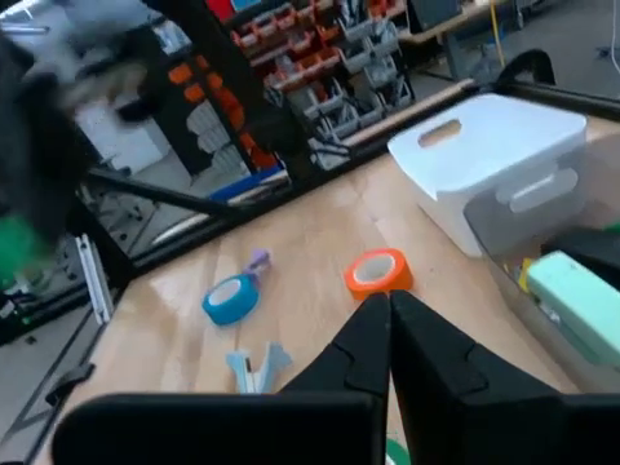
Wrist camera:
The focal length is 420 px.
Question: Less than 24 centimeters from the camera: is that where pixel (164, 375) is? Reply YES or NO.
Answer: NO

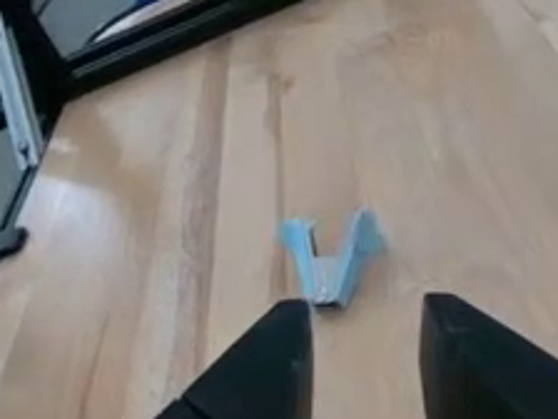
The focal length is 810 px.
Question: Less than 40 centimeters from the camera: is that where pixel (138, 165) is? Reply YES or NO.
Answer: NO

